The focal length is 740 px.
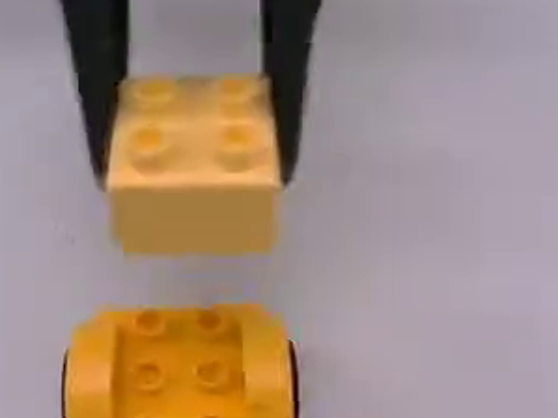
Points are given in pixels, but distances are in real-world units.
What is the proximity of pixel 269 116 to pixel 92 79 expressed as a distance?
0.036 m

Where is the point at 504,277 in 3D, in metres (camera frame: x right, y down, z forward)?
(0.073, 0.023, 0.244)

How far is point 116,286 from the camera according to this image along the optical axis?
0.231m

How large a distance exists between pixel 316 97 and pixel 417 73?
0.152ft

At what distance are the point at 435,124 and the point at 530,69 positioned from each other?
5.8cm

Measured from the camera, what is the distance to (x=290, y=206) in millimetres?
260

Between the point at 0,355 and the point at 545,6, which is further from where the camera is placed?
the point at 545,6

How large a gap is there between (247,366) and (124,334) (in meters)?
0.035

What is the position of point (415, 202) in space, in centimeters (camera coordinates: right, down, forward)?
(4.7, -0.2, 26.4)

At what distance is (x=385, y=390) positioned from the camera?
0.212m

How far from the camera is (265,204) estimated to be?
13.8 centimetres

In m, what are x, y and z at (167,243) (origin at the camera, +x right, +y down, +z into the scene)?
(-0.022, 0.007, 0.142)

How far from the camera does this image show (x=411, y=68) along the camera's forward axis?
319 millimetres

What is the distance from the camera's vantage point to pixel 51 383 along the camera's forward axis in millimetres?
205

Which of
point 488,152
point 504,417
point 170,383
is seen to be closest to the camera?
point 170,383

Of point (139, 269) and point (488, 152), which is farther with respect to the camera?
point (488, 152)

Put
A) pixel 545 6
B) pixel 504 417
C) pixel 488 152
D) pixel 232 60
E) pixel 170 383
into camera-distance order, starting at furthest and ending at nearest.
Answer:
pixel 545 6 → pixel 232 60 → pixel 488 152 → pixel 504 417 → pixel 170 383

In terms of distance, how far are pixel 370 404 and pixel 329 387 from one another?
12mm

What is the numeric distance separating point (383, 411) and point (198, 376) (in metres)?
0.058

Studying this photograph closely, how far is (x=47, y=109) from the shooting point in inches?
11.34

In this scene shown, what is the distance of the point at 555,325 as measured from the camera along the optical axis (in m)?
0.232

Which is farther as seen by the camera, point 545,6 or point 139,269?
point 545,6

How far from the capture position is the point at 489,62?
0.325m
